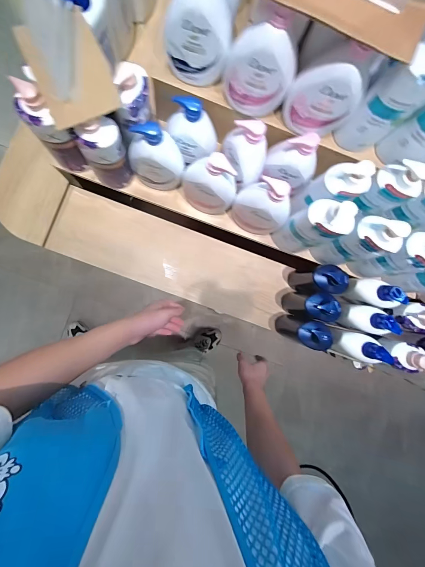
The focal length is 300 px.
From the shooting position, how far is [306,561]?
280 mm

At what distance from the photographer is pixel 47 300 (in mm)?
1626

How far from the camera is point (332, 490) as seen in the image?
0.399 meters

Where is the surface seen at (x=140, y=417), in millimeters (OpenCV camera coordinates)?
(-86, 155, 349)

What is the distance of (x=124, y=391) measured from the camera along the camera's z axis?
0.403m

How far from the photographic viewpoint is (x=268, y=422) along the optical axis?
23.50 inches

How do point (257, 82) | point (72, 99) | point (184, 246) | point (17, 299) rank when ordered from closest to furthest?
point (72, 99) → point (257, 82) → point (184, 246) → point (17, 299)

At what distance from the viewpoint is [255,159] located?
24.91 inches

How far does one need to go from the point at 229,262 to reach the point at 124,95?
1.662ft

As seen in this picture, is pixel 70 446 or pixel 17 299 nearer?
pixel 70 446

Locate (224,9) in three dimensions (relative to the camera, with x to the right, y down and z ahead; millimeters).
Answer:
(17, -455, 472)

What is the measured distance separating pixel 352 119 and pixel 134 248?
24.86 inches

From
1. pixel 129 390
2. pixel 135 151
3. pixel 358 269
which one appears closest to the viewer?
pixel 129 390

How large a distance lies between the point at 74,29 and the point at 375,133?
572 mm

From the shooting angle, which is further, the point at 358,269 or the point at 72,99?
the point at 358,269

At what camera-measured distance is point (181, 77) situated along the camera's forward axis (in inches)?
23.73

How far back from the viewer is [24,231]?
2.640 ft

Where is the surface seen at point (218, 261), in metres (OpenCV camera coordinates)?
(0.012, -0.071, 0.899)

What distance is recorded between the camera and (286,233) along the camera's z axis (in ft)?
2.228

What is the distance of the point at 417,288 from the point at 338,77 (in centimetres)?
51.5

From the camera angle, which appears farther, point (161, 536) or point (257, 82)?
point (257, 82)

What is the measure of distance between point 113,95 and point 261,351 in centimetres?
144.2

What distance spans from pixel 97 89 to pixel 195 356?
0.671 metres
